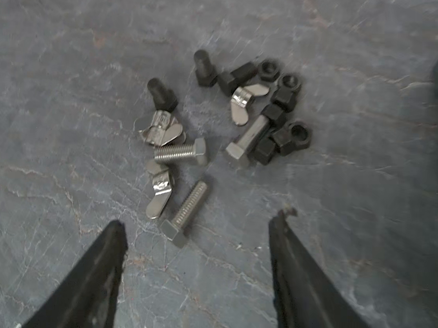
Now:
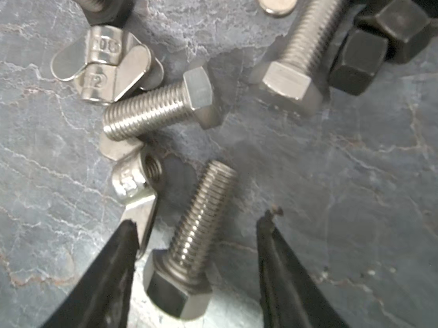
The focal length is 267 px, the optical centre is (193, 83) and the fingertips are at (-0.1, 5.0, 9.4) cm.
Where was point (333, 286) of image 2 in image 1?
[242, 251]
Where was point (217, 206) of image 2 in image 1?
[197, 201]
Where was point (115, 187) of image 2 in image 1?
[153, 184]
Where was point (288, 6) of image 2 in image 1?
[243, 122]
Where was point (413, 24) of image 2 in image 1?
[284, 140]
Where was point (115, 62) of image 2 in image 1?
[164, 128]
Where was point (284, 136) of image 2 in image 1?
[233, 179]
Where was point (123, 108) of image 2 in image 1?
[164, 149]
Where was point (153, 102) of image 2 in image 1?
[178, 149]
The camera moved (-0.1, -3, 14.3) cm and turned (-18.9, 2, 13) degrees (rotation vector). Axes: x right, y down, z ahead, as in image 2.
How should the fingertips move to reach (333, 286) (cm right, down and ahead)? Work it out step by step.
Same point in image 1: (242, 251)
Lens distortion: small
With the camera's turn undone = (242, 251) rotated by (18.9, -2, -13) degrees = (249, 134)
Disparity in y = 134 - 286 = -152 px
Pixels from centre = 134 - 83 = 51 px
Depth = (focal length * move down - pixels from centre * move ahead) / disparity = (267 * (-3) - 51 * 14.3) / (-152) = (-801 - 729.3) / (-152) = -1530.3 / (-152) = 10.1 cm
Right of the camera ~ 5.3 cm
Down from the camera ~ 7.2 cm
From the fingertips = (right, down, depth) - fingertips = (5.3, 7.2, 10.1) - (-0.1, 5.0, 9.4) = (5.4, 2.2, 0.7) cm
Between the fingers? no
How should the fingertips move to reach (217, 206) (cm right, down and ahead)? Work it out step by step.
Same point in image 1: (197, 201)
Lens distortion: small
With the camera's turn undone = (197, 201) rotated by (18.9, -2, -13) degrees = (203, 104)
Disparity in y = 104 - 206 = -102 px
Pixels from centre = 104 - 83 = 21 px
Depth = (focal length * move down - pixels from centre * move ahead) / disparity = (267 * (-3) - 21 * 14.3) / (-102) = (-801 - 300.3) / (-102) = -1101.3 / (-102) = 10.8 cm
Right of the camera ~ 1.0 cm
Down from the camera ~ 4.7 cm
From the fingertips = (right, down, depth) - fingertips = (1.0, 4.7, 10.8) - (-0.1, 5.0, 9.4) = (1.1, -0.3, 1.4) cm
Between the fingers? maybe
